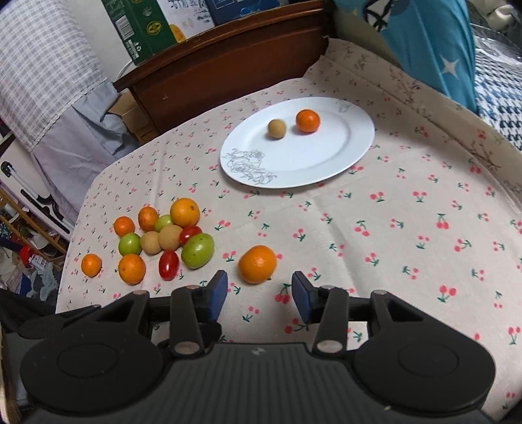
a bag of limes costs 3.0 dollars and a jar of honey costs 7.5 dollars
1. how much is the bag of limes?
3.0 dollars
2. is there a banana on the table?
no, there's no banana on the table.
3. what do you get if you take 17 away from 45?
45 minus 17 is 28.
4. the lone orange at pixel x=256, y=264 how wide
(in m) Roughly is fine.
roughly 0.03 metres
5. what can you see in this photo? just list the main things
round fruits, a white plate, a floral tablecloth, a black gripper
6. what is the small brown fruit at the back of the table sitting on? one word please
plate
